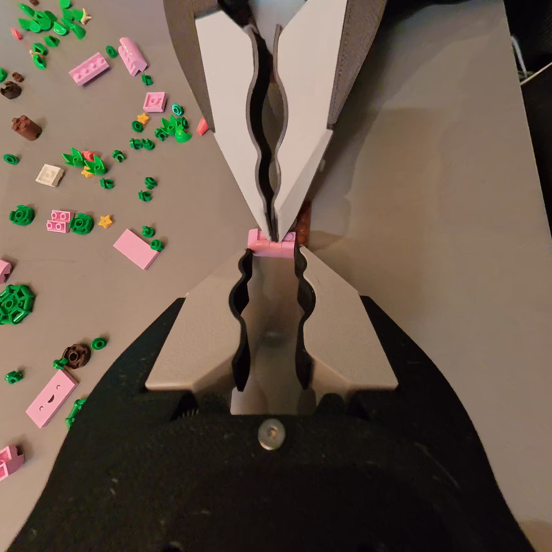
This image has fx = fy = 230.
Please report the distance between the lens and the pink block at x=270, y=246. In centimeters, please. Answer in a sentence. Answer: The pink block at x=270, y=246 sits about 15 centimetres away.
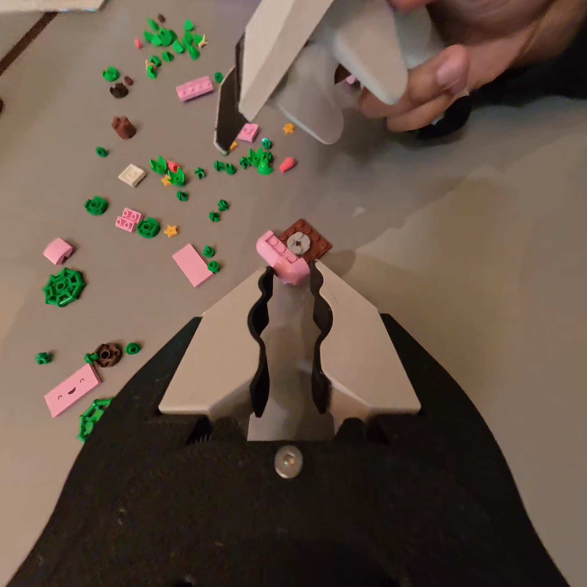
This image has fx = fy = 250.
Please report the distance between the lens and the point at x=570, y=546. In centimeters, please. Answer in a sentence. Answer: The point at x=570, y=546 sits about 11 centimetres away.
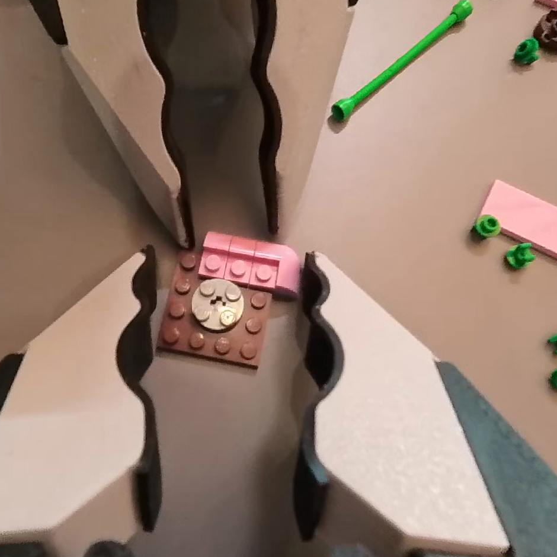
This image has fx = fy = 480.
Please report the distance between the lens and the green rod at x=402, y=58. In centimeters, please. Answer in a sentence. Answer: The green rod at x=402, y=58 sits about 18 centimetres away.
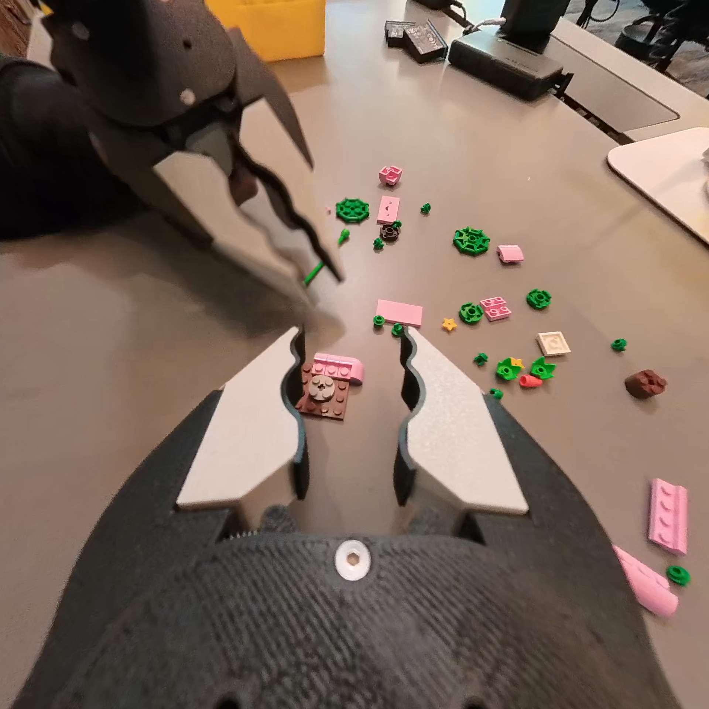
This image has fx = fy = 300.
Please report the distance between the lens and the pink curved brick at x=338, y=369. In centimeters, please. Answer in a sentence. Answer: The pink curved brick at x=338, y=369 sits about 18 centimetres away.
